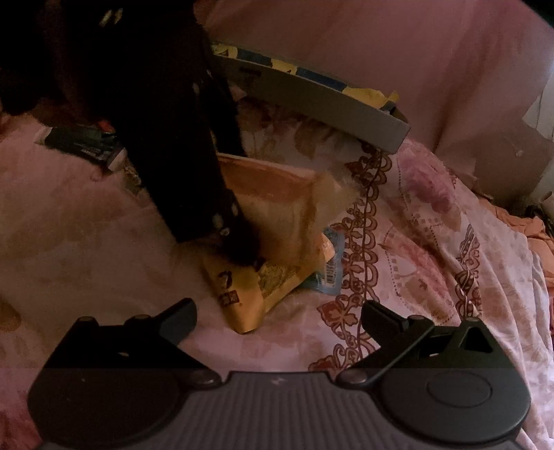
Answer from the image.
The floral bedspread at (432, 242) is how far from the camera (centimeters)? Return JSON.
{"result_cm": 24.5}
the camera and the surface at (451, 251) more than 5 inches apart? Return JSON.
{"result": true}
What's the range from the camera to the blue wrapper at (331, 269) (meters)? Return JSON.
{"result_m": 0.193}
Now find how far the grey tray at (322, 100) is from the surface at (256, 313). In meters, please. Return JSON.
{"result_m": 0.186}
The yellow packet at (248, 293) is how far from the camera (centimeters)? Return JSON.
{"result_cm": 15.6}
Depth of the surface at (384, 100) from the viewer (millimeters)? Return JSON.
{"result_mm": 365}
